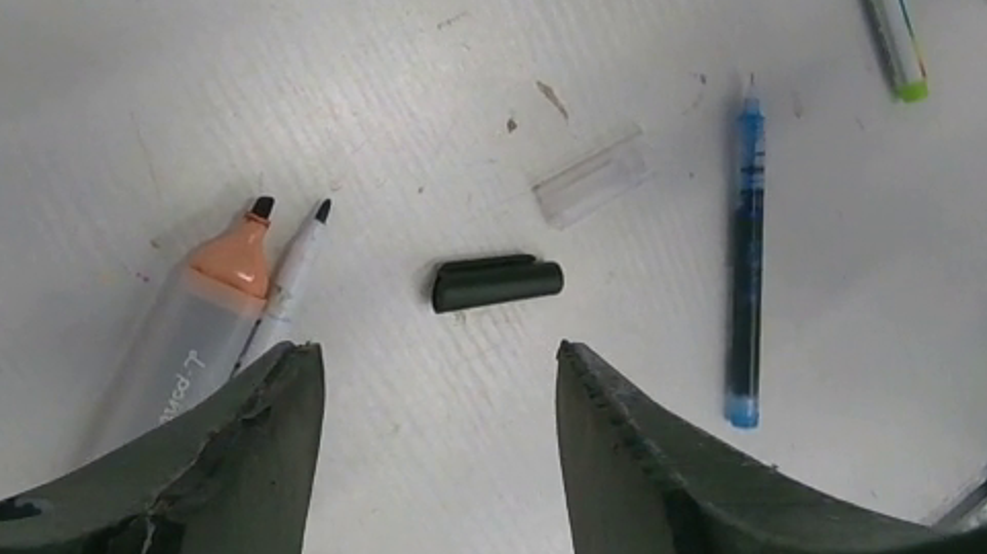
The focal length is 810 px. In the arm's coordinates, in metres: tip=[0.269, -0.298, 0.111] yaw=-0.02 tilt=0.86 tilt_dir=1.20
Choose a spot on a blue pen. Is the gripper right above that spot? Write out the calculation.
Blue pen: at (747, 222)
Where the gripper would land: (324, 300)
Gap right in the image ≈ 0.147 m
Gap up in the image ≈ 0.022 m
Image right, in the arm's axes = (cos(yaw), sin(yaw)) = (cos(-0.02), sin(-0.02)) = (1.000, -0.020)
Image up, in the arm's axes = (-sin(yaw), cos(yaw)) = (0.020, 1.000)
Move = gap right × image right + gap up × image up = 0.147 × (1.000, -0.020) + 0.022 × (0.020, 1.000) = (0.147, 0.019) m
New position = tip + move = (0.269, -0.298) + (0.147, 0.019) = (0.416, -0.279) m
Length of the move = √(0.147² + 0.019²) = 0.148 m
Lined up (within 0.02 m)? 0.148 ≥ 0.02, so no
